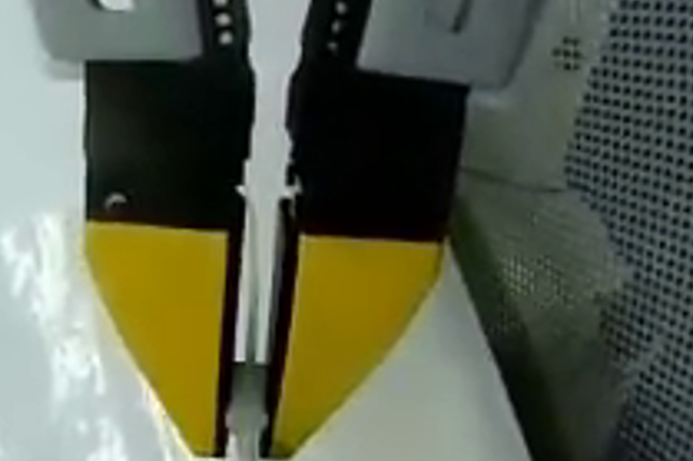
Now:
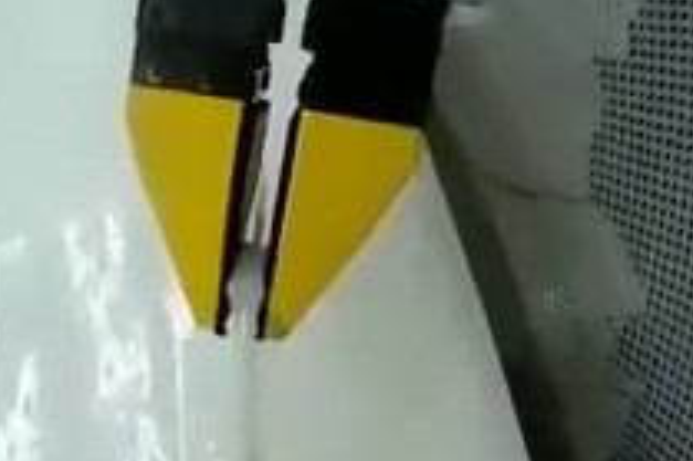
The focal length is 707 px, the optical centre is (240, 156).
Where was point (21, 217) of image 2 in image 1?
out of view
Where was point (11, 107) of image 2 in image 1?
out of view
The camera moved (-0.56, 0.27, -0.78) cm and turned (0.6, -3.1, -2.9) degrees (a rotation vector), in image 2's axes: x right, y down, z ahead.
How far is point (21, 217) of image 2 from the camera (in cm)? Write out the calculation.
Match in image 1: out of view, so can't triangulate
Depth ≈ 29.7 cm
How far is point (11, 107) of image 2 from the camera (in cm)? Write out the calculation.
Match in image 1: out of view, so can't triangulate
Depth ≈ 33.3 cm
